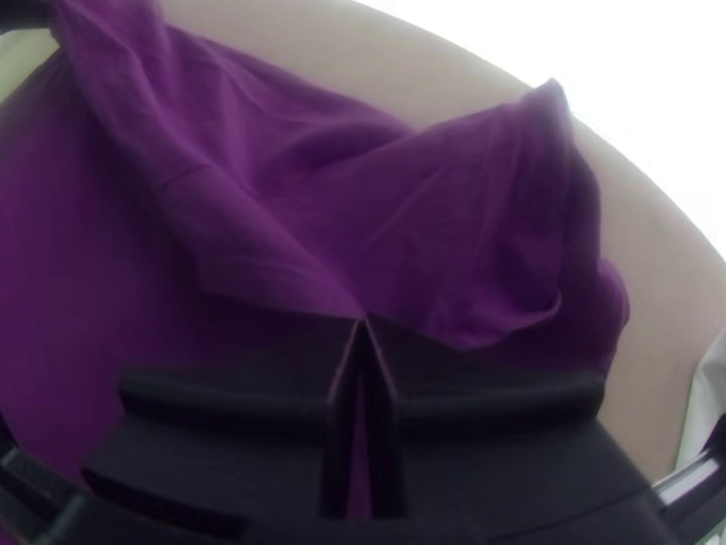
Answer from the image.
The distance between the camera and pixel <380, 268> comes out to 135 mm.
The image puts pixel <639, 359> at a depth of 159 mm.
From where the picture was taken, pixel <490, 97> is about 216 mm away.
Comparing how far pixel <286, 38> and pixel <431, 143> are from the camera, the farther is pixel <286, 38>.
